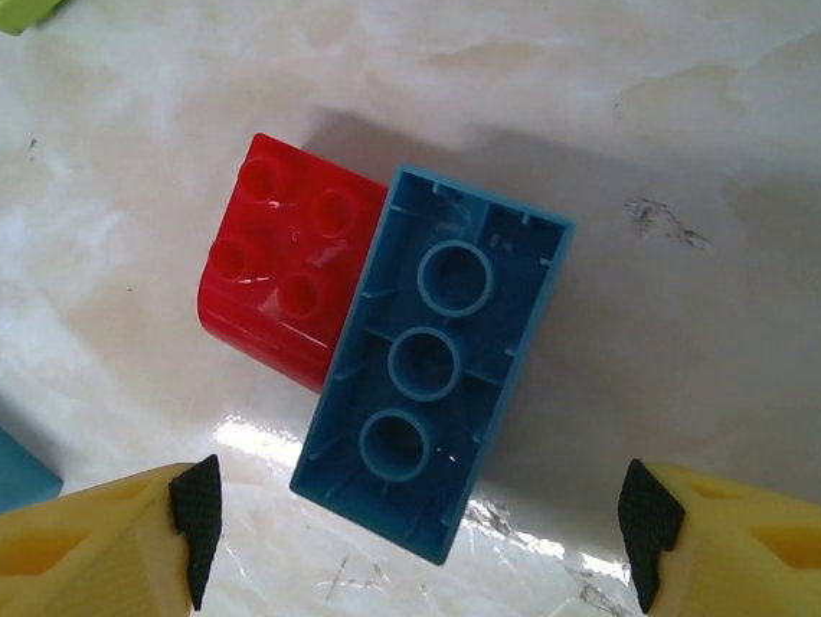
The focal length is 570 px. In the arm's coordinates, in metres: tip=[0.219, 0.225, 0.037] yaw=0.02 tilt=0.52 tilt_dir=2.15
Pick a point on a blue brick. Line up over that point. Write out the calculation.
Blue brick: pixel (432, 379)
Spot straight below the gripper: (435, 469)
Offset right in the picture ≈ -0.001 m
Offset up in the picture ≈ 0.016 m
Picture right, in the arm's axes = (cos(yaw), sin(yaw)) = (cos(0.02), sin(0.02)) = (1.000, 0.020)
Picture up, in the arm's axes = (-sin(yaw), cos(yaw)) = (-0.020, 1.000)
Move = offset right · picture right + offset up · picture up = -0.001 · (1.000, 0.020) + 0.016 · (-0.020, 1.000) = (-0.001, 0.016) m
Target = tip + move = (0.219, 0.225) + (-0.001, 0.016) = (0.218, 0.241) m
Distance to move = √((-0.001)² + 0.016²) = 0.016 m
Lined up before the move (within 0.02 m)? 0.016 < 0.02, so yes
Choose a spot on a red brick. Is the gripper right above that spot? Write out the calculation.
Red brick: pixel (288, 264)
Spot straight below the gripper: (435, 469)
Offset right in the picture ≈ -0.028 m
Offset up in the picture ≈ 0.038 m
Picture right, in the arm's axes = (cos(yaw), sin(yaw)) = (cos(0.02), sin(0.02)) = (1.000, 0.020)
Picture up, in the arm's axes = (-sin(yaw), cos(yaw)) = (-0.020, 1.000)
Move = offset right · picture right + offset up · picture up = -0.028 · (1.000, 0.020) + 0.038 · (-0.020, 1.000) = (-0.029, 0.037) m
Target = tip + move = (0.219, 0.225) + (-0.029, 0.037) = (0.190, 0.262) m
Distance to move = √((-0.029)² + 0.037²) = 0.047 m
Lined up (within 0.02 m)? 0.047 ≥ 0.02, so no
